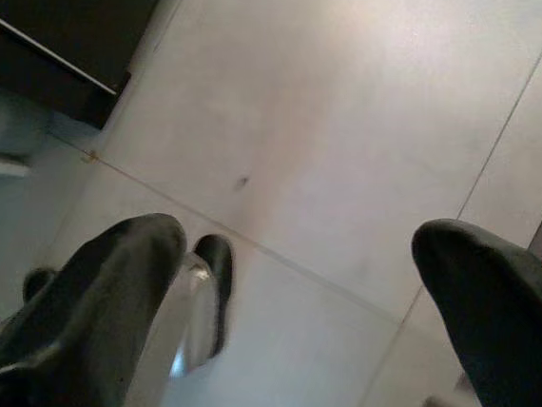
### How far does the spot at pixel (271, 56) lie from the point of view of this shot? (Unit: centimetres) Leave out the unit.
65.6

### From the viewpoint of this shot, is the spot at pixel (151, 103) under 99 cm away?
yes

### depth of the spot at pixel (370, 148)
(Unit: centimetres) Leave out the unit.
64.4

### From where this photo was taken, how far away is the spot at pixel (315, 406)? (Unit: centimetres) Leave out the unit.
65.2

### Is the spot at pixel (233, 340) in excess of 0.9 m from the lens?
no

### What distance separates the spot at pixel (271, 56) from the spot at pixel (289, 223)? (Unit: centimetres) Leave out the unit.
28.9

